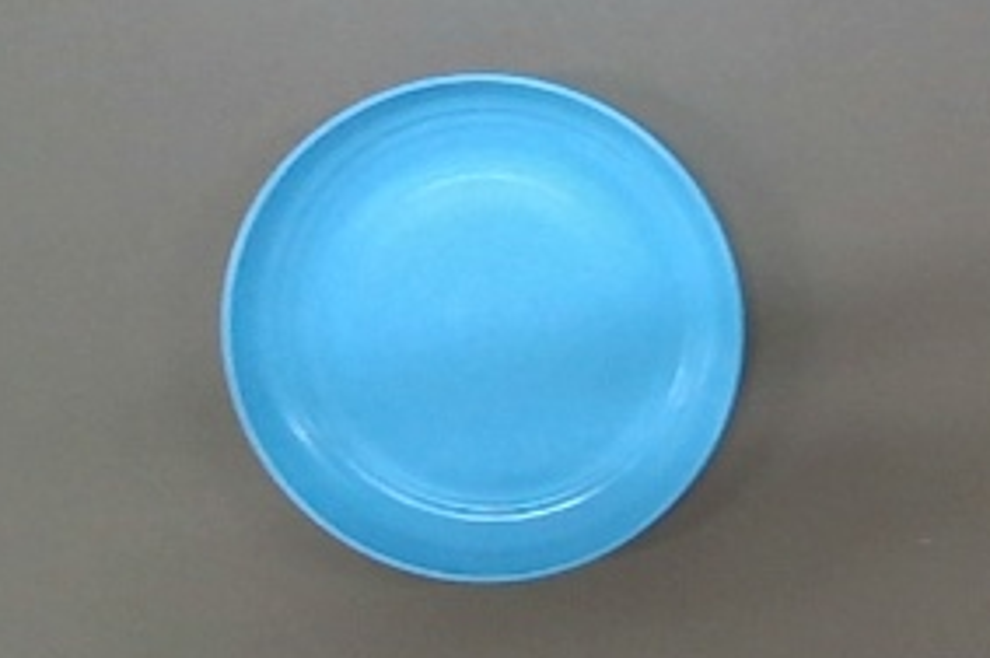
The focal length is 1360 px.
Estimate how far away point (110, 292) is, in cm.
53.4
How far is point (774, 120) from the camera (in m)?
0.533
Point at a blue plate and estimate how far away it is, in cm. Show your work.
Pixel: (484, 295)
Edges: (301, 146), (665, 509)
Span in pixels = sqrt((665 - 301)**2 + (509 - 146)**2) = 514 px
True span ~ 19.7 cm
Distance from the camera = focal length * true span / span in pixels = 1360 * 19.7 / 514 = 52.1 cm
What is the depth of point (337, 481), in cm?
53.2
